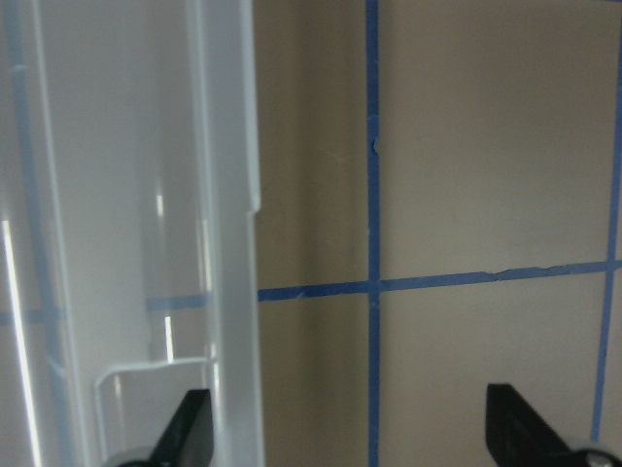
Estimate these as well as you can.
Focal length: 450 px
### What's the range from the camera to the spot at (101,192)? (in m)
Approx. 0.31 m

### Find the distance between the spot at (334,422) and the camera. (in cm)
Approx. 39 cm

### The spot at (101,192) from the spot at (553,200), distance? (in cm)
Approx. 37 cm

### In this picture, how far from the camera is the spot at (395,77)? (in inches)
Approx. 14 in

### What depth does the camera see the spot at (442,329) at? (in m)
Approx. 0.40 m

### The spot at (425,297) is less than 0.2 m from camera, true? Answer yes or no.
No

